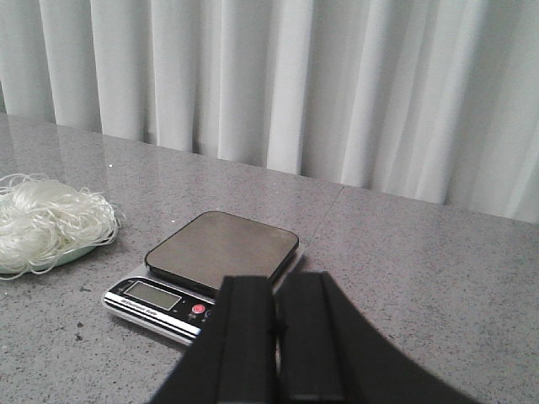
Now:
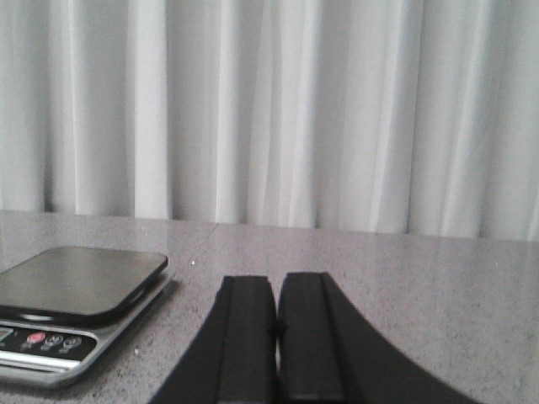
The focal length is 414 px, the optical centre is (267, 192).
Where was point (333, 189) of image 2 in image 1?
[472, 167]
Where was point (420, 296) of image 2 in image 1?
out of view
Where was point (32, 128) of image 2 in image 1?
[185, 76]
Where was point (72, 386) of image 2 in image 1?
hidden
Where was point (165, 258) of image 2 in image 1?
[296, 239]
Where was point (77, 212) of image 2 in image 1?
[219, 157]
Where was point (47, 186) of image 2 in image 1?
[195, 128]
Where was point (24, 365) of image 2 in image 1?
[191, 335]
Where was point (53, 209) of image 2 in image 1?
[198, 149]
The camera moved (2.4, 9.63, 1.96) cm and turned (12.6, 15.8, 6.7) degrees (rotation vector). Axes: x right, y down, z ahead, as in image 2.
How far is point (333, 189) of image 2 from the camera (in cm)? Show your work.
Same point in image 1: (472, 167)
Lens distortion: small
Without the rotation = (472, 167) rotated by (-12.6, -15.8, -6.7) degrees = (346, 242)
Parallax in y = 242 − 189 = 53 px
Pixels from centre = 242 − 192 = 50 px
Depth = (focal length × move down − pixels from centre × move ahead) ÷ parallax = (414 × 9.63 − 50 × 1.96) ÷ 53 = (3986.82 − 98) ÷ 53 = 3888.82 ÷ 53 = 73.4 cm
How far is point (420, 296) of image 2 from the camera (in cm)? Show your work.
Same point in image 1: out of view, so can't triangulate
Depth by eye ≈ 46.8 cm
